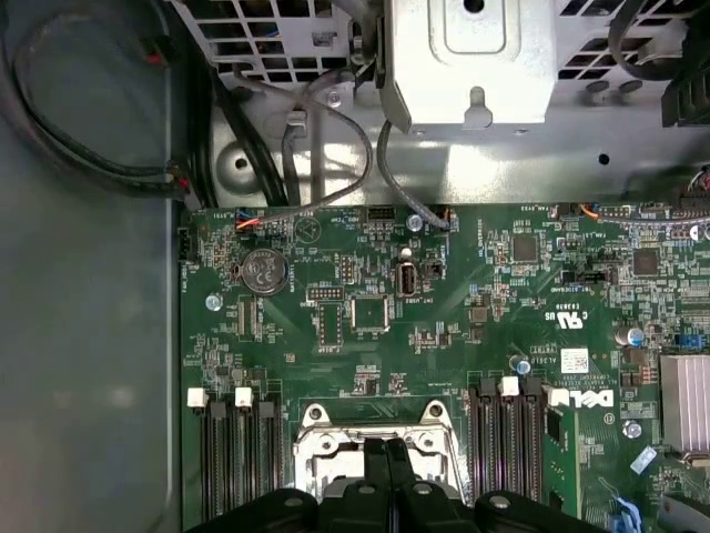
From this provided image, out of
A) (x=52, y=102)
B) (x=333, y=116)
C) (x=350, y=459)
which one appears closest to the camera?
(x=52, y=102)

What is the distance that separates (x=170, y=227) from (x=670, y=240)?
236 mm

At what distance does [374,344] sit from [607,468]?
0.124 meters

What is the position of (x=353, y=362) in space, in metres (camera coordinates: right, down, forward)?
(0.000, 0.042, 0.205)

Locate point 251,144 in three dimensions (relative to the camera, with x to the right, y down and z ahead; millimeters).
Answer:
(-51, -63, 218)

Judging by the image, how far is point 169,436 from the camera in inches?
7.73

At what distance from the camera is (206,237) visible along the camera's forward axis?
0.207 m

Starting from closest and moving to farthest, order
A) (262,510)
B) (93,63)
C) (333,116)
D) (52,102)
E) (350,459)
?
(262,510), (52,102), (93,63), (350,459), (333,116)

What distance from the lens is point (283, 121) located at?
0.224m

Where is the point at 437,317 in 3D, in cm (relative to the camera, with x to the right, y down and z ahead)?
(3.9, 2.1, 20.6)

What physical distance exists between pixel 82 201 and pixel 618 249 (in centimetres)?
22.3

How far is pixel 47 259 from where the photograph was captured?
0.120 metres

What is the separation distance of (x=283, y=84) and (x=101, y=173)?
11.0 centimetres

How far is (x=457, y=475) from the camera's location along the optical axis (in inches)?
7.79

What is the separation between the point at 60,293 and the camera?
0.410ft

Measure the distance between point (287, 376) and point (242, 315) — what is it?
0.035 meters

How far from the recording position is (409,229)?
207 millimetres

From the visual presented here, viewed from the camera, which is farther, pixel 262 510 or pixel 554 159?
pixel 554 159

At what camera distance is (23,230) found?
0.111 metres

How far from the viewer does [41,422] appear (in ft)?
0.380

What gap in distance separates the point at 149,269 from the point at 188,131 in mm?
77

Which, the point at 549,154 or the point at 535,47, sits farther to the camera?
the point at 549,154

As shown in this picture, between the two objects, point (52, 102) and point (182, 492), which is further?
point (182, 492)
